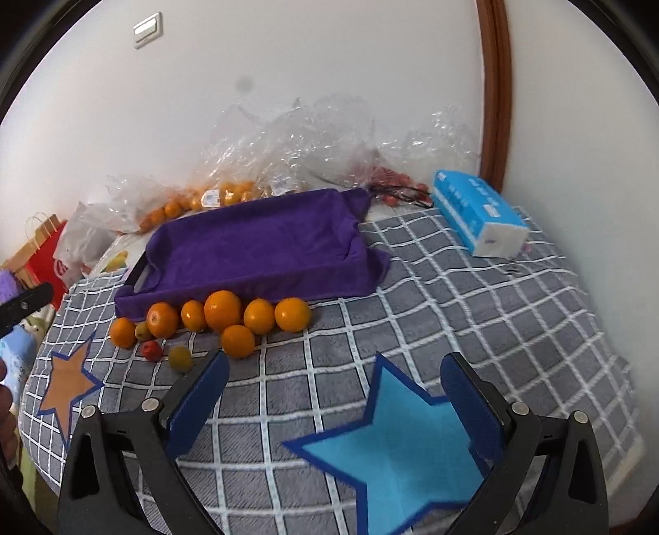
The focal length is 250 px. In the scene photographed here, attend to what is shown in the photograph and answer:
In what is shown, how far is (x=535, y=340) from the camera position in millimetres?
191

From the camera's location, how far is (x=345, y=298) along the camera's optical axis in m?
0.268

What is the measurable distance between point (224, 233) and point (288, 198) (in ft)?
0.403

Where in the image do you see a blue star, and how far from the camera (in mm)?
(396, 445), 152 mm

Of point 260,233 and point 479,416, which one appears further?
point 260,233

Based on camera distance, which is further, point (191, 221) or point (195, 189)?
point (195, 189)

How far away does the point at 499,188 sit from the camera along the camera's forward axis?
1.681 feet

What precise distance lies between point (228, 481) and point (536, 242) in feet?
1.671

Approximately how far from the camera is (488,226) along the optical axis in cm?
25.8

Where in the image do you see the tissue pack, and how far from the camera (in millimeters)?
(478, 212), 270 millimeters

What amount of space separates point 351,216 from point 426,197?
0.644ft

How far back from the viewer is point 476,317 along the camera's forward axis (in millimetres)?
224

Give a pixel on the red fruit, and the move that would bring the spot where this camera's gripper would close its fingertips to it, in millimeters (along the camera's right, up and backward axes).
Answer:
(151,350), offset (-196, -38, -83)

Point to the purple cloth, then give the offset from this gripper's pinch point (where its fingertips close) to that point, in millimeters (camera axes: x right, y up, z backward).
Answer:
(264,247), offset (-101, 84, -220)

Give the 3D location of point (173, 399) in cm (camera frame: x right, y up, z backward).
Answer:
(-5.5, -4.0, -6.6)

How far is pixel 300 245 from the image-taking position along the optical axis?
342 millimetres

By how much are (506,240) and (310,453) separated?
12.60 inches

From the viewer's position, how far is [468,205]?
0.944ft

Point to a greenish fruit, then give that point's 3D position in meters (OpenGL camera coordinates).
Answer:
(180, 358), at (-0.148, -0.075, -0.203)

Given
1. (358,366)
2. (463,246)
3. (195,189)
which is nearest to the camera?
(358,366)

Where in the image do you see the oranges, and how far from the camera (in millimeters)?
(223, 310), 230 millimeters

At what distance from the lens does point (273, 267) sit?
1.029ft

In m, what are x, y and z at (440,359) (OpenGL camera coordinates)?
(0.091, -0.068, -0.197)
